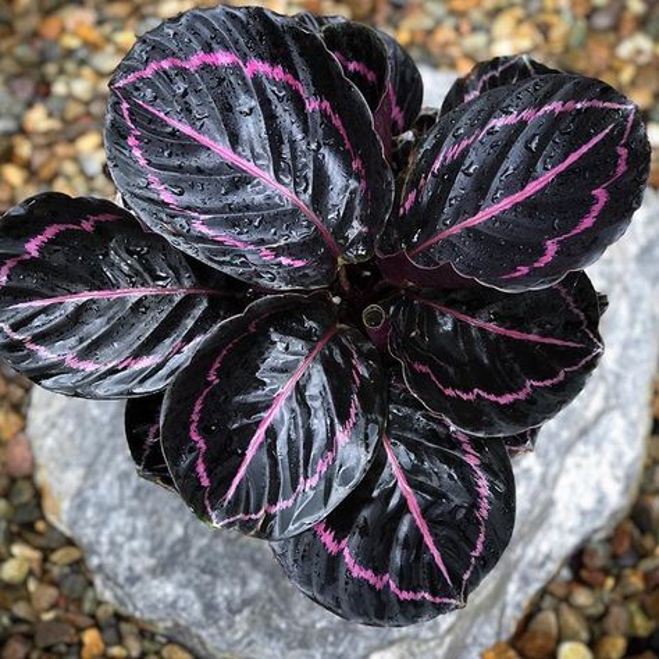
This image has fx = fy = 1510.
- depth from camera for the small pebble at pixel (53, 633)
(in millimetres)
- 741 millimetres
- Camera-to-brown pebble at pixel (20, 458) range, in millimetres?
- 768 millimetres
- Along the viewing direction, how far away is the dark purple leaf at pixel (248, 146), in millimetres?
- 547 millimetres
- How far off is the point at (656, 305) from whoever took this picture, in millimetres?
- 777 millimetres
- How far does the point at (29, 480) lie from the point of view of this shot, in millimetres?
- 768 millimetres
